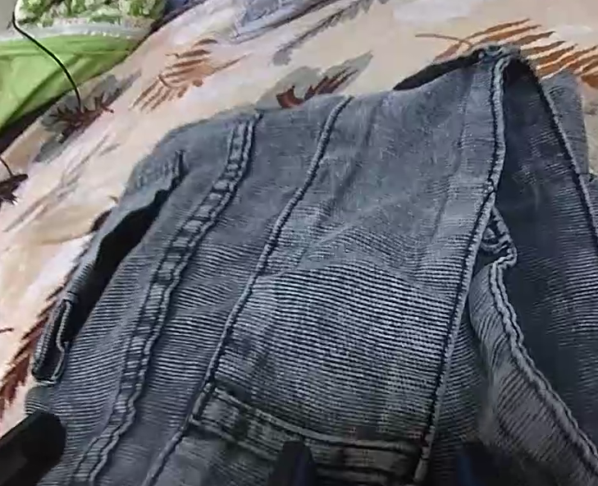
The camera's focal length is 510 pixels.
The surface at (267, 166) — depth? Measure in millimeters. 200mm
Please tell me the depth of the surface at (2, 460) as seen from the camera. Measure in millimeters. 129mm
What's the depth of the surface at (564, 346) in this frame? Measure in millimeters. 121mm
